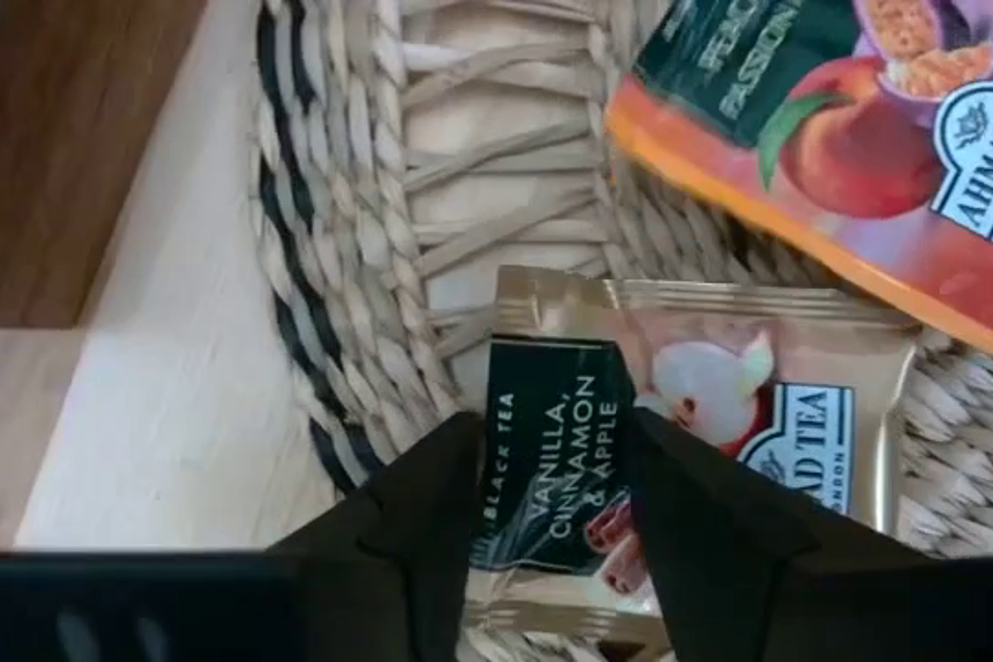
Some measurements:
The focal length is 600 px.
Question: If this photo were rotated 180 degrees, which would then sit nearer the bottom edge, the orange sachet near (830,127) or the pale beige sachet near (718,398)?
Answer: the orange sachet

Question: Annotating this image, I draw a line starting at the orange sachet near (830,127) and ending at the gripper. Does it head right or left?
Answer: left

Question: Would you need to add to the orange sachet near (830,127)'s x-coordinate to reach the centre's x?
Answer: no

Question: If this photo were placed immediately to the right of another photo, would the pale beige sachet near (718,398) be closer to the join than to this photo's outer edge?
Answer: no

